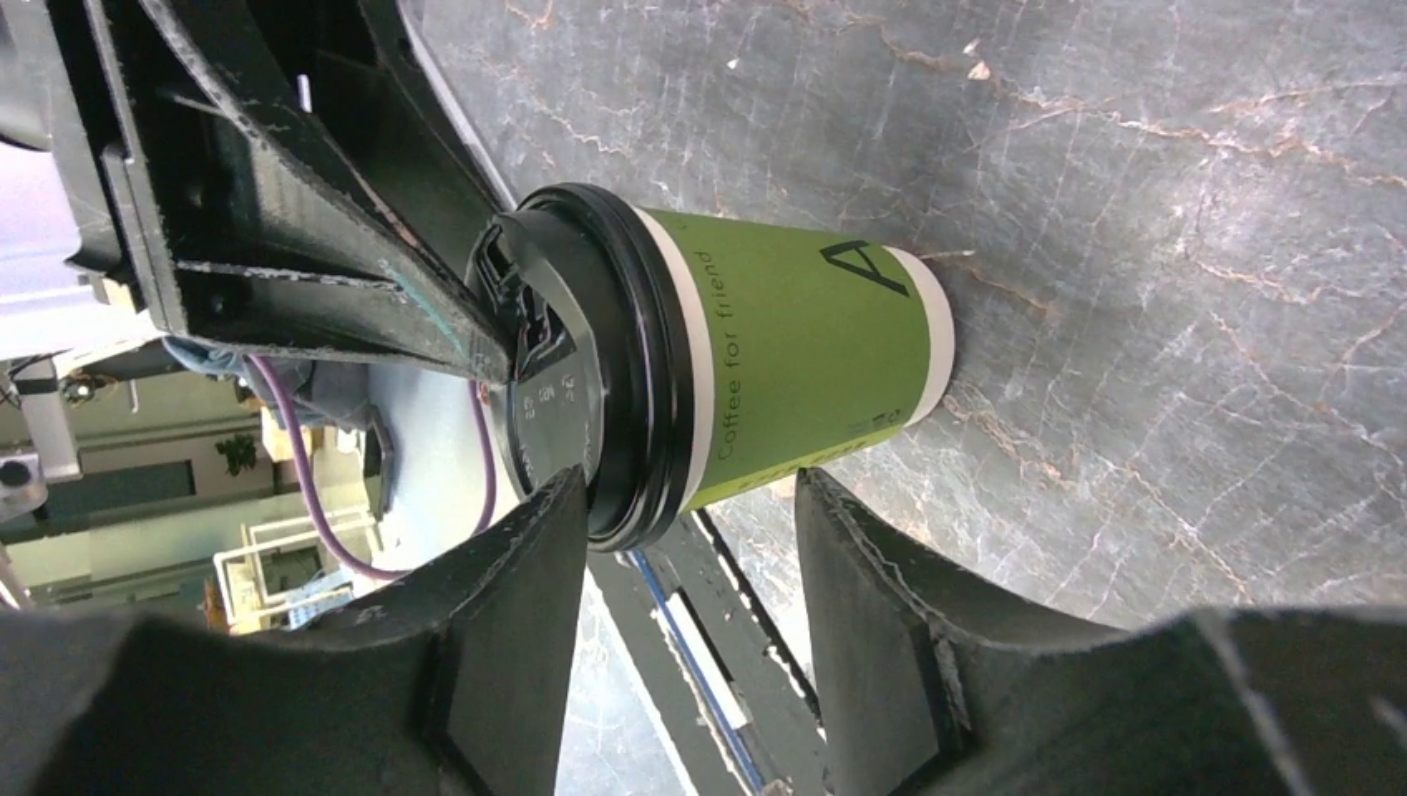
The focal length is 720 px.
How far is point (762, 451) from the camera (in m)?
0.159
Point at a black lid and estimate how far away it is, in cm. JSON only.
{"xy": [593, 405], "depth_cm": 14.1}
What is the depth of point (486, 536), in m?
0.104
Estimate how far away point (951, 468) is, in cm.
22.2
